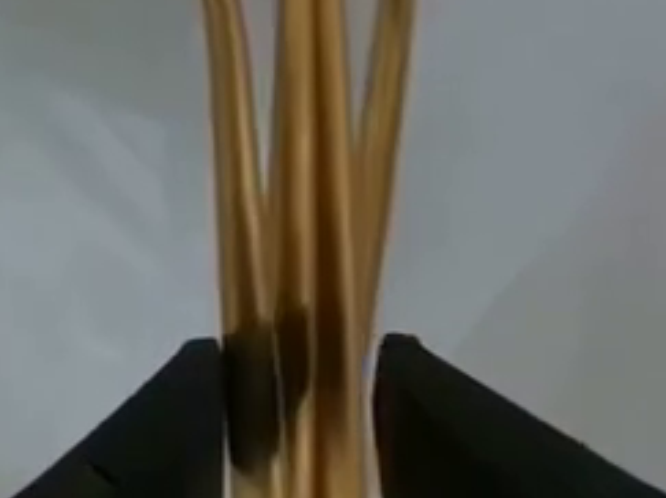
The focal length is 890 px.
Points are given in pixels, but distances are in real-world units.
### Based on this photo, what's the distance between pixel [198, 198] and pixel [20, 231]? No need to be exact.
3 centimeters

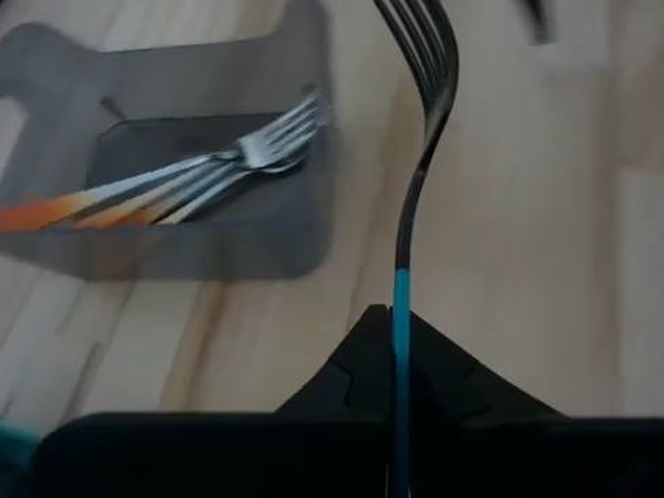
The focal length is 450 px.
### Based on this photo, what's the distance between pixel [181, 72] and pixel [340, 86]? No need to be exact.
12 centimeters

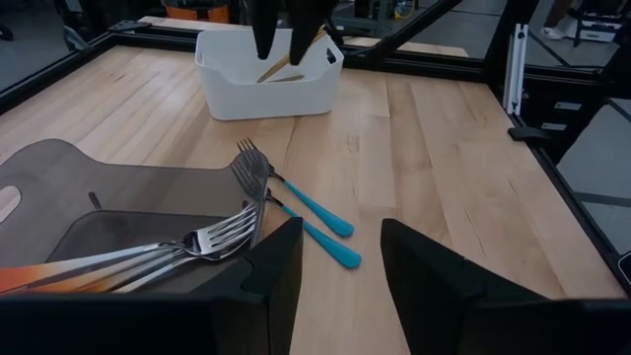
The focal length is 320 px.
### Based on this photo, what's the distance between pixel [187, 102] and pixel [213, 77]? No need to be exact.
10 centimeters

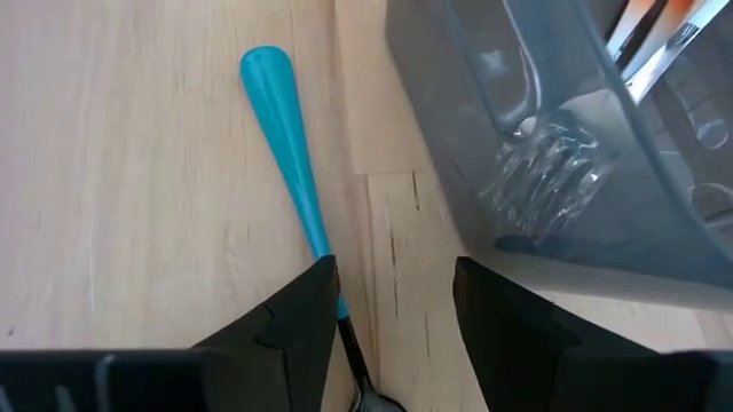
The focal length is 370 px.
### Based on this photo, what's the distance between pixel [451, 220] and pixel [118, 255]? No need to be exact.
10 centimeters

